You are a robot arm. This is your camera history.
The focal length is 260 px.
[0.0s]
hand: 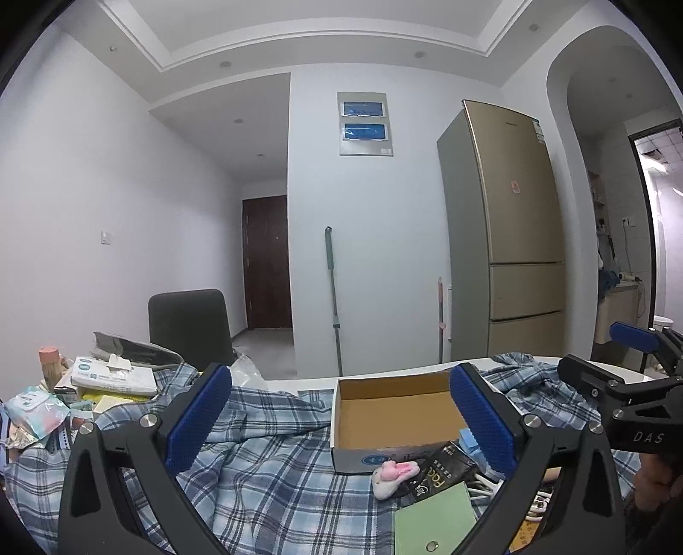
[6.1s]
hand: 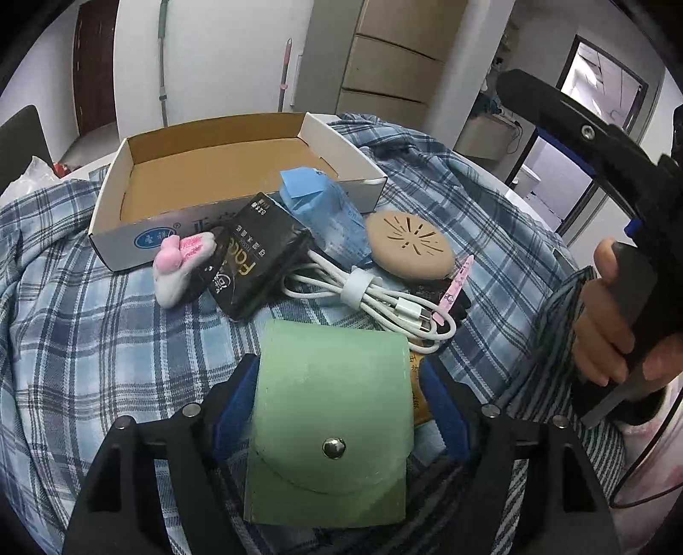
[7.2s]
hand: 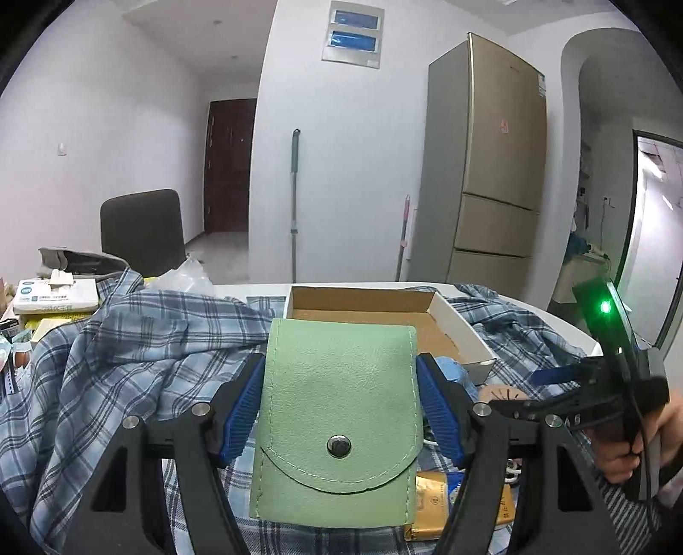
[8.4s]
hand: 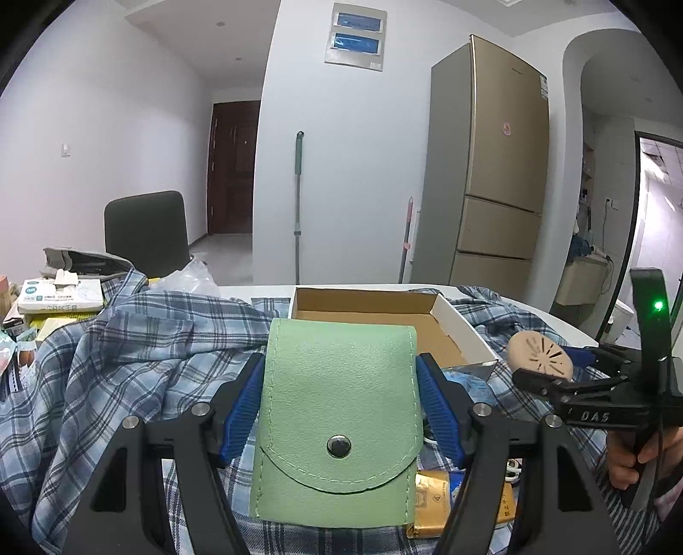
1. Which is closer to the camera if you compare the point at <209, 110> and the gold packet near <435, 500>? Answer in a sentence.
Depth-wise, of the point at <209, 110> and the gold packet near <435, 500>, the nearer is the gold packet near <435, 500>.
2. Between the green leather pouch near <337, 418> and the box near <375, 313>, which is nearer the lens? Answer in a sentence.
Comparing the box near <375, 313> and the green leather pouch near <337, 418>, the smaller distance from the camera belongs to the green leather pouch.
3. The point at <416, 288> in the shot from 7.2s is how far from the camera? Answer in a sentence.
The depth at the point at <416, 288> in the shot from 7.2s is 53cm.
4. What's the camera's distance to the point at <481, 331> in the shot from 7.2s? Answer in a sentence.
The photo places the point at <481, 331> in the shot from 7.2s at a depth of 38cm.
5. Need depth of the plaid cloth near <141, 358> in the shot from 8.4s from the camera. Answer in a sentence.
From the lens, the plaid cloth near <141, 358> in the shot from 8.4s is about 23cm away.
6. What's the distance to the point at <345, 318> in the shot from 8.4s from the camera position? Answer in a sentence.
Seen from the camera, the point at <345, 318> in the shot from 8.4s lies at a depth of 40cm.
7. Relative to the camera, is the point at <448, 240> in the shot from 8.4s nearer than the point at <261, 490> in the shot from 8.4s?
No.
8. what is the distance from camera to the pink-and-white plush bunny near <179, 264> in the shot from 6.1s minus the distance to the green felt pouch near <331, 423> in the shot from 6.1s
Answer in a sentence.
The distance from the camera to the pink-and-white plush bunny near <179, 264> in the shot from 6.1s minus the distance to the green felt pouch near <331, 423> in the shot from 6.1s comes out to 3cm.
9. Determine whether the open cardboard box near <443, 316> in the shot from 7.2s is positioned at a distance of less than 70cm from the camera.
Yes.
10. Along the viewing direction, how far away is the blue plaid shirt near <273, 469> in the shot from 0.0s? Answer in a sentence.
The blue plaid shirt near <273, 469> in the shot from 0.0s is at a depth of 24cm.
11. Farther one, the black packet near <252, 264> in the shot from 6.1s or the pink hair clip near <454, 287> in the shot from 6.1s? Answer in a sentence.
For the black packet near <252, 264> in the shot from 6.1s versus the pink hair clip near <454, 287> in the shot from 6.1s, the deeper object is the pink hair clip.
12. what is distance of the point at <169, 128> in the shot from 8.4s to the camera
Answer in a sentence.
Measured from the camera, the point at <169, 128> in the shot from 8.4s is 199cm away.
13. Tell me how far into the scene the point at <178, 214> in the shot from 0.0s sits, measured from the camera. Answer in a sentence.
The distance from the camera to the point at <178, 214> in the shot from 0.0s comes out to 218cm.
